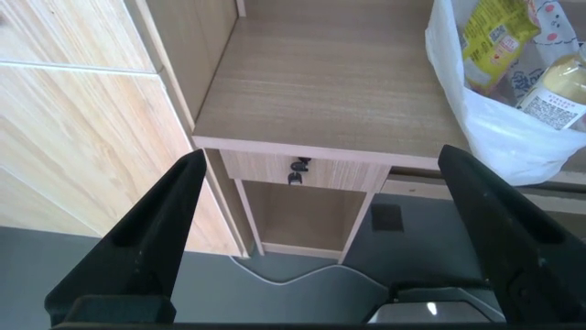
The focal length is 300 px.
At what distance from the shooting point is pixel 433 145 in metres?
0.45

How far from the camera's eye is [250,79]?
1.701 feet

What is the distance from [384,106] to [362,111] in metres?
0.04

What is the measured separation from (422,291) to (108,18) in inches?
42.05

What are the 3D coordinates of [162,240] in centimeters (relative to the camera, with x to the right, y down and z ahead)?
(-3.7, 2.0, 8.9)

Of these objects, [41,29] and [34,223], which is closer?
[41,29]

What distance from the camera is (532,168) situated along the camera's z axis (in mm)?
383

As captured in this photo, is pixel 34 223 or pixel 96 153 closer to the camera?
pixel 96 153

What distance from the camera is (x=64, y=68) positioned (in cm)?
37.6

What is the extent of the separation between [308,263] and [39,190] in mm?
775

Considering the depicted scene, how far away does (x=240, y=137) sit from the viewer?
1.471 ft

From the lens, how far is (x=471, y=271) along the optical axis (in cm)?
102.3

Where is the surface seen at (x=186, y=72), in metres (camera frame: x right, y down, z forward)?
(-0.145, -0.138, 0.421)

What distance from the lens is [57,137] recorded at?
512mm

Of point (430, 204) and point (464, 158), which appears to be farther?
point (430, 204)

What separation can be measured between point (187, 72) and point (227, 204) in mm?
341

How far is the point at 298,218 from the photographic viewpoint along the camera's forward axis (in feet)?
3.27
